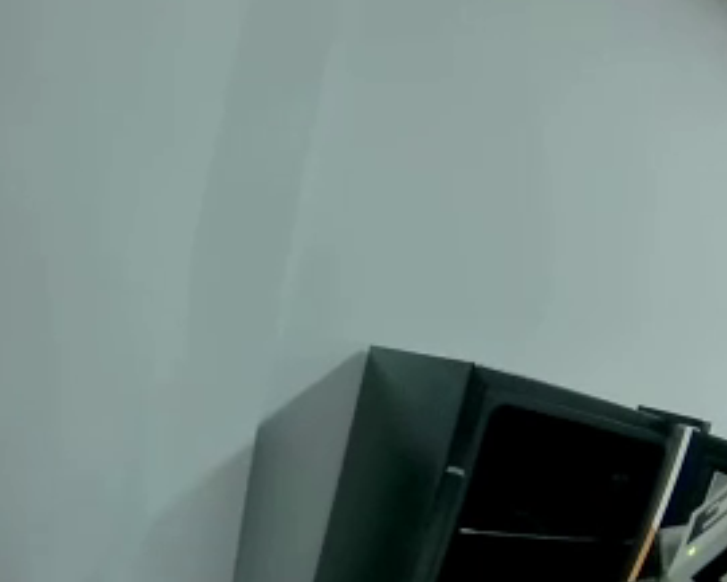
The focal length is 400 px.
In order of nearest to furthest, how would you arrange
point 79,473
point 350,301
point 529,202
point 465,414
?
1. point 465,414
2. point 79,473
3. point 350,301
4. point 529,202

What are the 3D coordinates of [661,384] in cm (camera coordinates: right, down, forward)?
(76.3, 19.0, 91.3)

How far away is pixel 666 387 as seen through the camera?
919mm

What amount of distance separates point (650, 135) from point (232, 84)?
3.100 feet

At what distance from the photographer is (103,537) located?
0.487m

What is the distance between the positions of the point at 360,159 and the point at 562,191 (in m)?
0.427

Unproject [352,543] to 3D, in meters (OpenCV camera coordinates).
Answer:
(-0.010, 0.385, 0.541)

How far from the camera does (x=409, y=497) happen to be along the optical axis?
1.396ft

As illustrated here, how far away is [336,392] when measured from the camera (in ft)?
2.292

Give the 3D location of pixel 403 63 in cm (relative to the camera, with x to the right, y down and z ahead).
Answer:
(7.8, -42.8, 76.4)

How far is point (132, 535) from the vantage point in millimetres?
505

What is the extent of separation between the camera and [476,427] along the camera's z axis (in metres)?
0.386

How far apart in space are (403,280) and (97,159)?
20.84 inches

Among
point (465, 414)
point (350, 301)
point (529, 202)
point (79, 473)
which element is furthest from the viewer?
point (529, 202)

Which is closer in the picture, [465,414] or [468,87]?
[465,414]

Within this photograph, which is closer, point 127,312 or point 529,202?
point 127,312

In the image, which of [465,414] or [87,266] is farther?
[87,266]

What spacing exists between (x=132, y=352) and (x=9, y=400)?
0.212 m

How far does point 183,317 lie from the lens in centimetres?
57.4

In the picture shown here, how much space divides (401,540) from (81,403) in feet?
1.633

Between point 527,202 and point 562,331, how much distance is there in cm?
27.1

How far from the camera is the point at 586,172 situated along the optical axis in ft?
2.846

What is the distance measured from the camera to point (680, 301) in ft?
3.069
